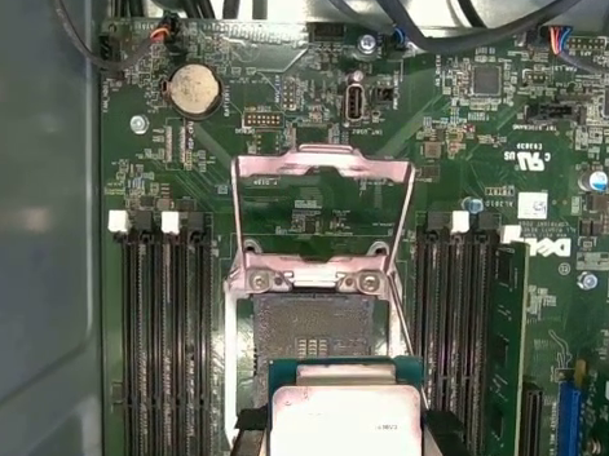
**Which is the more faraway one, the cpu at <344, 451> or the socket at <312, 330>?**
The socket is more distant.

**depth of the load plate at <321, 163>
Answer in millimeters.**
I'd estimate 169 millimeters.

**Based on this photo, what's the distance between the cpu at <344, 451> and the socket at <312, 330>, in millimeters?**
They're about 82 millimeters apart.

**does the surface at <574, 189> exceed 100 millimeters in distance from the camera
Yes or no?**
yes

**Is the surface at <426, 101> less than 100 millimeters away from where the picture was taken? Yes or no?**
no

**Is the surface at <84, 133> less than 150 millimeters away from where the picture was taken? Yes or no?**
no

